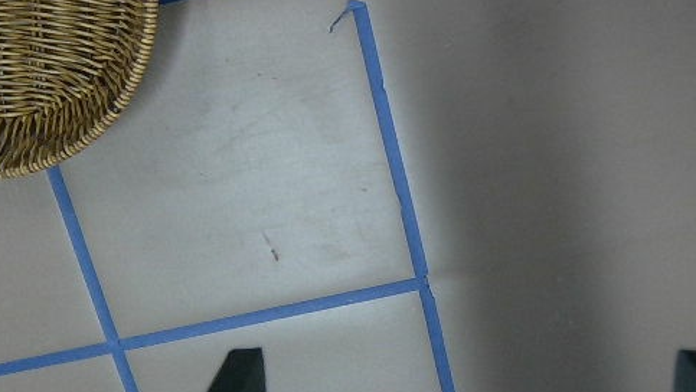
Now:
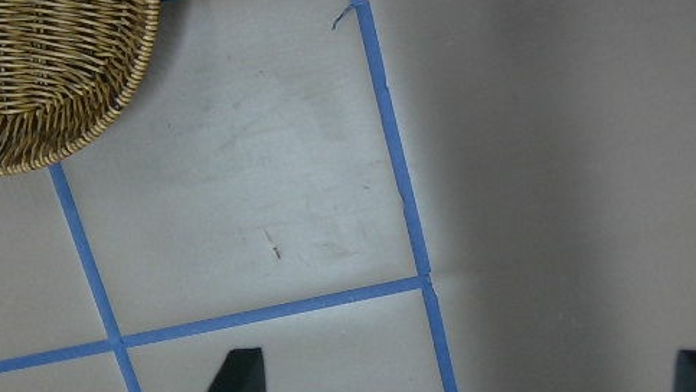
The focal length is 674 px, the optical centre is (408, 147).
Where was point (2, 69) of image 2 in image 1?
[0, 73]
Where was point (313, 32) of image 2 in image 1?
[311, 35]
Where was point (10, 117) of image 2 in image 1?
[9, 120]
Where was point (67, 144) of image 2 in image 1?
[65, 147]
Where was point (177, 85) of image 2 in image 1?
[176, 88]
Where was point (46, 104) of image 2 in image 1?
[45, 107]
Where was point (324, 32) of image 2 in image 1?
[322, 35]
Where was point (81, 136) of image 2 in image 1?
[79, 139]
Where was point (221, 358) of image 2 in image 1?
[220, 359]
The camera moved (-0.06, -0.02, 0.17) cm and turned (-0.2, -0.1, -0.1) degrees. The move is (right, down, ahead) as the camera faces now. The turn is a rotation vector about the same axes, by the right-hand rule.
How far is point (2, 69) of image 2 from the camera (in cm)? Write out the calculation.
Match in image 1: (0, 73)
Lens distortion: small
Corrected for the turn = (0, 73) rotated by (0.2, 0.1, 0.1) degrees = (2, 70)
Disparity in y = 70 - 69 = 1 px, too small to triangulate
Estimated depth ≈ 44.3 cm
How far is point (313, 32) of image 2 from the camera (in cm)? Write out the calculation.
Match in image 1: (311, 35)
Lens distortion: small
Corrected for the turn = (311, 35) rotated by (0.2, 0.1, 0.1) degrees = (312, 32)
Disparity in x = 312 - 313 = -1 px, too small to triangulate
Estimated depth ≈ 44.0 cm
